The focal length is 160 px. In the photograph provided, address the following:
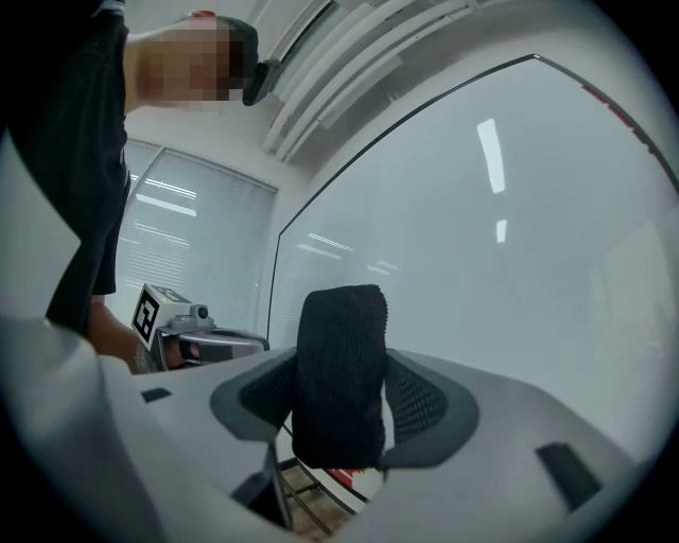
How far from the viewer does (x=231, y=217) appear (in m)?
1.080

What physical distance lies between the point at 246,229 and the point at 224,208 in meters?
0.254

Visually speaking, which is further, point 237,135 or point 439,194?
point 237,135

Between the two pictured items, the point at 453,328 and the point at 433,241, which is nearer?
the point at 453,328

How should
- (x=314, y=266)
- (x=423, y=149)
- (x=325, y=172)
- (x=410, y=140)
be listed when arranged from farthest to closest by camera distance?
(x=325, y=172) > (x=314, y=266) > (x=410, y=140) > (x=423, y=149)

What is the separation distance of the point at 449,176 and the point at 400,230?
0.128 metres

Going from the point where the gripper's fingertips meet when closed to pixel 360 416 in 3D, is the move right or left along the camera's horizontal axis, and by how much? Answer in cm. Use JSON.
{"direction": "right", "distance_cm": 1.8}

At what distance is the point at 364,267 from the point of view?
32.9 cm

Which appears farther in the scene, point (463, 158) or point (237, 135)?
point (237, 135)

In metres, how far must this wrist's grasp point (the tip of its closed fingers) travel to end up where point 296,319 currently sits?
0.451

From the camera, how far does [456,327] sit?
0.576ft

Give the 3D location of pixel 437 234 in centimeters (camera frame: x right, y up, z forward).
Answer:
(14.8, 5.5, 22.1)

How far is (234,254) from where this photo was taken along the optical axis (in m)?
1.057

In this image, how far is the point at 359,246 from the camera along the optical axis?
0.356 metres

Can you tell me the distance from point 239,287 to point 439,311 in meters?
1.206

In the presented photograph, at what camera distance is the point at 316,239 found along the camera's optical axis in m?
0.523

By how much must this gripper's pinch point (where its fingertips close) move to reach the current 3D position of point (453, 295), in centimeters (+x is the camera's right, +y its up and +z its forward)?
(15.8, 2.0, 8.2)

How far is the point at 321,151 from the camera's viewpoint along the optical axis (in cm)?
163.2

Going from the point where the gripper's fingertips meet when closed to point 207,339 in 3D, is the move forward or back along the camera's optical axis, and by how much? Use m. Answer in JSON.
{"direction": "forward", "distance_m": 0.026}

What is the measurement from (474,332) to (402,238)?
185 millimetres

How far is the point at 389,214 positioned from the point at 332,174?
1202mm

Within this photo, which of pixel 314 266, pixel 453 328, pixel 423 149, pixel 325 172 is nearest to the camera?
pixel 453 328

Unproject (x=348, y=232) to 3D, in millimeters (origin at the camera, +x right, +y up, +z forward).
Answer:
(19, 96, 395)

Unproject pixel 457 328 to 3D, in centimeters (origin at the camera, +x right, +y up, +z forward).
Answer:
(15.1, -7.5, 17.5)

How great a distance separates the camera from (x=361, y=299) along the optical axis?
101mm

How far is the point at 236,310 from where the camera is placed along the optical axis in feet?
3.242

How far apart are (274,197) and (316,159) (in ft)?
2.662
